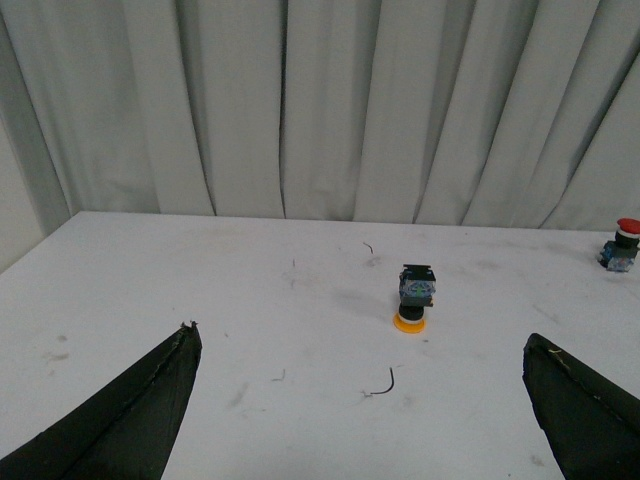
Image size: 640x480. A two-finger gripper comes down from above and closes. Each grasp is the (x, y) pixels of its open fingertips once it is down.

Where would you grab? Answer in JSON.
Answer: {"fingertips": [[386, 291], [444, 295]]}

